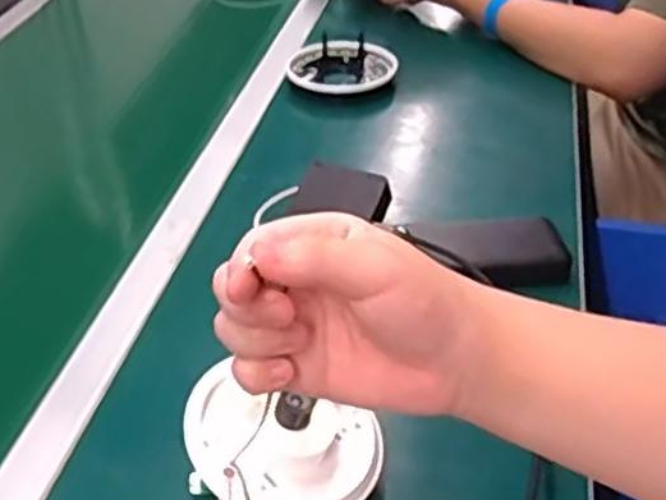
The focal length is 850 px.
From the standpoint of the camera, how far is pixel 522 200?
0.84 meters

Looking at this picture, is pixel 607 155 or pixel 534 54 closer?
pixel 534 54

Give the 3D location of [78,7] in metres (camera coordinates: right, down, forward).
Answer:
(-0.453, -0.432, 1.490)

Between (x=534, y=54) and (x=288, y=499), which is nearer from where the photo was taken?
(x=288, y=499)

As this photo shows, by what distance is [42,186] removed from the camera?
2067mm

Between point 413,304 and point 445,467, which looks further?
point 445,467

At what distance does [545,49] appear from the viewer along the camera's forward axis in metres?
1.07

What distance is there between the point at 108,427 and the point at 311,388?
0.786ft

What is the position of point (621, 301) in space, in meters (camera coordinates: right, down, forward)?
(0.363, 0.066, 1.110)

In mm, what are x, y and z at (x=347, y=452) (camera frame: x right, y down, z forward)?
(9, 130, 541)

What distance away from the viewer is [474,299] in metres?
0.40

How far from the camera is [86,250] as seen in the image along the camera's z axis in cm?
224.7

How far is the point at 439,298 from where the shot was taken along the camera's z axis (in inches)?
14.93

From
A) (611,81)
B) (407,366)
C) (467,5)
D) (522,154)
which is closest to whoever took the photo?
(407,366)

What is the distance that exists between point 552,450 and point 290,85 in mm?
685

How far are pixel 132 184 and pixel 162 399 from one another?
1.05 meters

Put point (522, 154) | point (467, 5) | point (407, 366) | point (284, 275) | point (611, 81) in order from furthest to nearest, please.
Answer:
point (467, 5)
point (611, 81)
point (522, 154)
point (407, 366)
point (284, 275)

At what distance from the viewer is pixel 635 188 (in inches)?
47.04

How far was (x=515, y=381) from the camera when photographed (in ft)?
1.29

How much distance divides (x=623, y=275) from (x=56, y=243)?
1564mm

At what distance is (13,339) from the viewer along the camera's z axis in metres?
2.18

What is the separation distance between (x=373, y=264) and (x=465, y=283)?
0.06 metres

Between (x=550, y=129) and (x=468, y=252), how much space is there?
1.012 ft
